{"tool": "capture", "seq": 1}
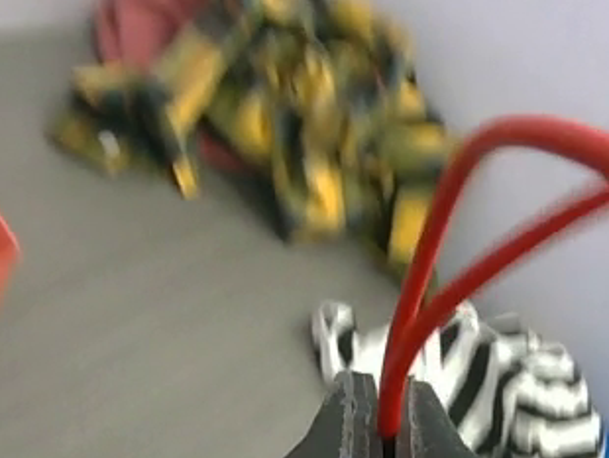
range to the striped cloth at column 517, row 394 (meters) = 0.566
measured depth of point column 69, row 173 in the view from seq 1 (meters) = 0.666
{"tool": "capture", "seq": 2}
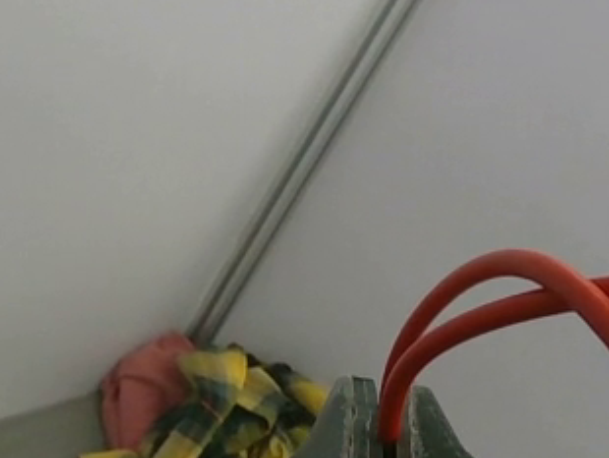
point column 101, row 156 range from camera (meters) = 0.703
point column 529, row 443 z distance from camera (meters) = 0.785
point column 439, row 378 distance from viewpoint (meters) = 0.842
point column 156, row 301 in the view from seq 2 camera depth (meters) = 0.922
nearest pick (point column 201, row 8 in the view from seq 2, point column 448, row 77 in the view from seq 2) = point column 201, row 8 in the view from seq 2
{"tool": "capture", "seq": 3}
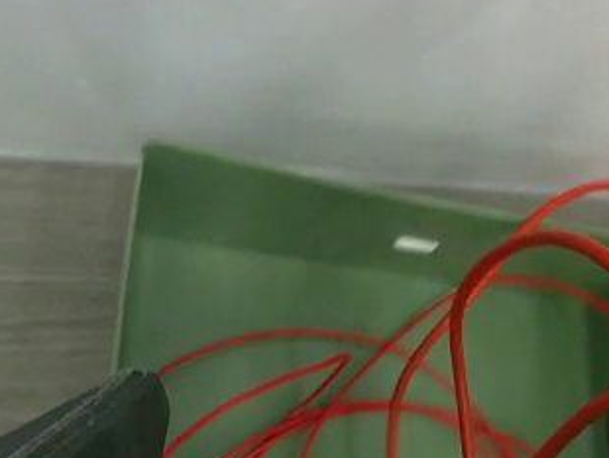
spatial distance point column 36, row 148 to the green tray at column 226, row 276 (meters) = 0.075
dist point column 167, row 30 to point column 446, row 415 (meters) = 0.161
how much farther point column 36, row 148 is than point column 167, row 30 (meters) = 0.056
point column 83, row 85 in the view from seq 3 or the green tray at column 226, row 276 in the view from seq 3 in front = point column 83, row 85 in the view from seq 3
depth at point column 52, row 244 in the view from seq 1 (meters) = 0.602
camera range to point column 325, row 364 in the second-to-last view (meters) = 0.922
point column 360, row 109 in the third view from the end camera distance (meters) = 0.665
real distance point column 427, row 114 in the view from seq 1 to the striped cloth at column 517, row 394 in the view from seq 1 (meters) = 0.292
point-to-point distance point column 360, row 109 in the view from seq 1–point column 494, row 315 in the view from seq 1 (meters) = 0.277
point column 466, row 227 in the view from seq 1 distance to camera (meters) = 0.784
